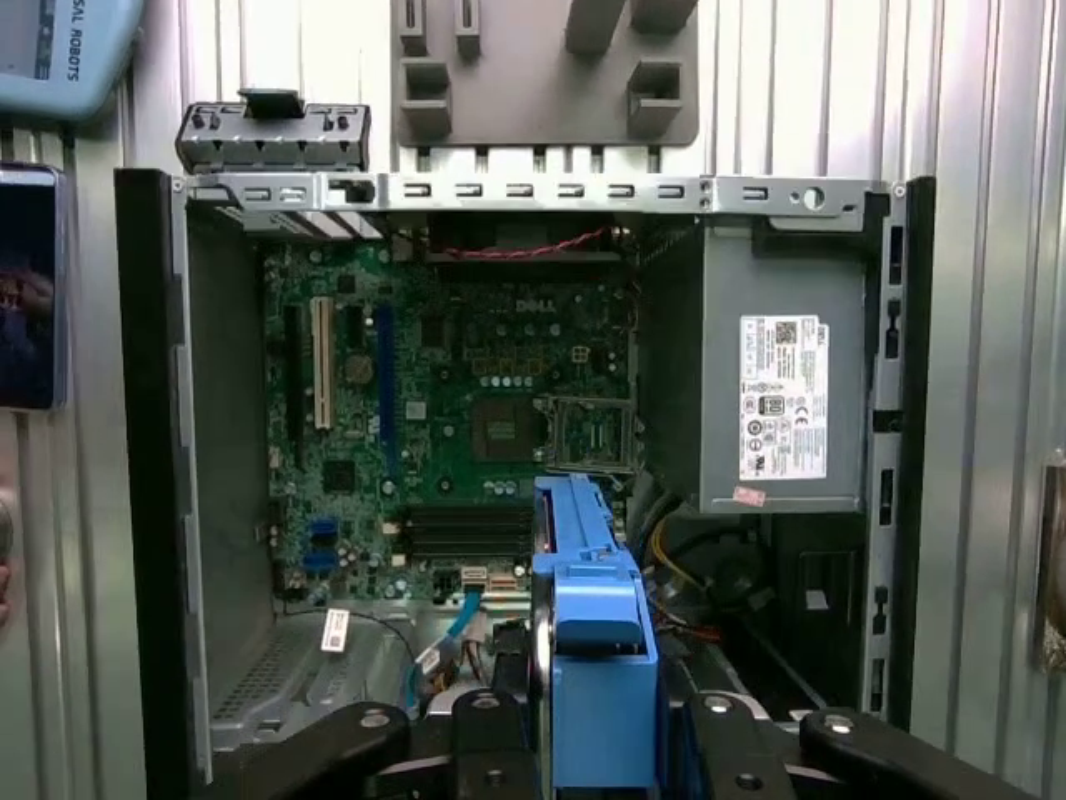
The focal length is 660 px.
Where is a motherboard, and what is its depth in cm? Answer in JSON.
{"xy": [435, 384], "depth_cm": 44.1}
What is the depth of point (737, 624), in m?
0.450
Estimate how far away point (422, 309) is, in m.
0.438
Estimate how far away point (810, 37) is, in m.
0.453
